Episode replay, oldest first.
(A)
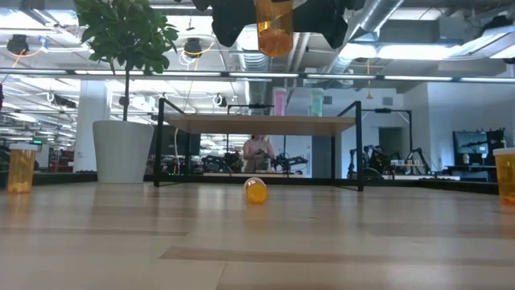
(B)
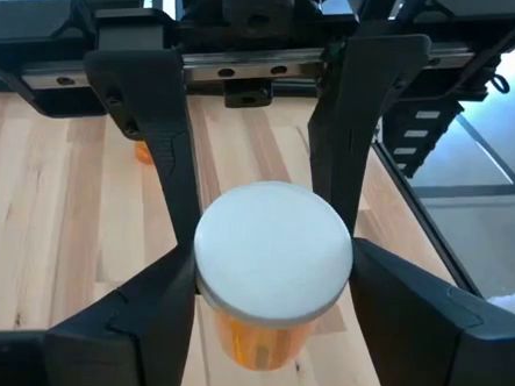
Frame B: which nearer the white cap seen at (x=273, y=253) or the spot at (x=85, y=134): the white cap seen at (x=273, y=253)
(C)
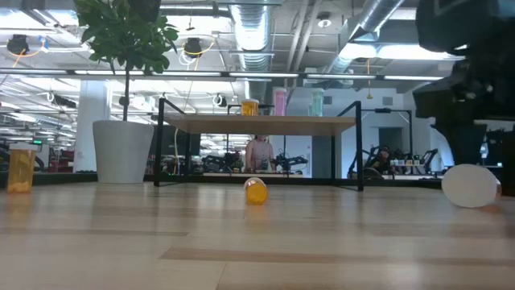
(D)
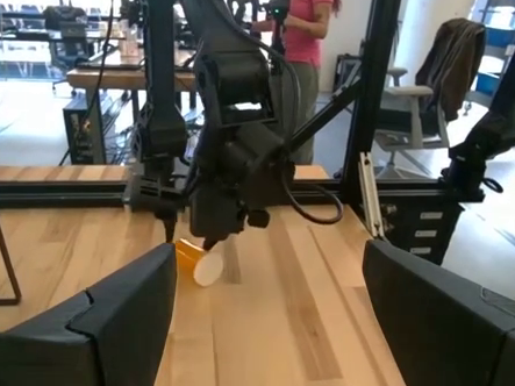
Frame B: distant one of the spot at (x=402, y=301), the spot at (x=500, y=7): the spot at (x=500, y=7)
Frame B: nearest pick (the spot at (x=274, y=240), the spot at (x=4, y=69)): the spot at (x=274, y=240)
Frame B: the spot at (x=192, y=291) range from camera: 9.6 cm
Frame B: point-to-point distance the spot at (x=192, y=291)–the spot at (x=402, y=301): 5.0 cm
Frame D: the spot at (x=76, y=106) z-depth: 247.8 cm
